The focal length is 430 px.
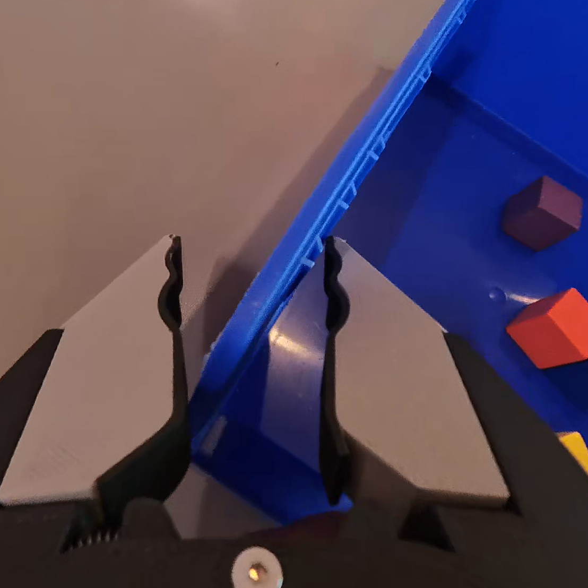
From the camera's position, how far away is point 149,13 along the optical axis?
227mm

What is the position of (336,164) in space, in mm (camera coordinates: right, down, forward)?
(10, -33, 108)

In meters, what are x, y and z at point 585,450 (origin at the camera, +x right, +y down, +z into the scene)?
(0.119, 0.064, 0.191)

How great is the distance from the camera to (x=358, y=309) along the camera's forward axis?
101mm

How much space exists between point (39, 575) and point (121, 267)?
139mm

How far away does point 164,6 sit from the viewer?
0.764 feet

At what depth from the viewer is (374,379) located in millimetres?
83

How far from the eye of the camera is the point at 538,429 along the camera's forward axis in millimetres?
77

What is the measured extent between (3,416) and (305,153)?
195 mm

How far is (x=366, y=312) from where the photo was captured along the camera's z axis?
10.0 cm

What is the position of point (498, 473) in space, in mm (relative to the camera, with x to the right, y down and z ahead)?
(30, 27, 69)

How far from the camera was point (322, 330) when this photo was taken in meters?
0.189

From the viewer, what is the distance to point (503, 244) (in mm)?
246

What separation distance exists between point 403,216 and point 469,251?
0.040 meters
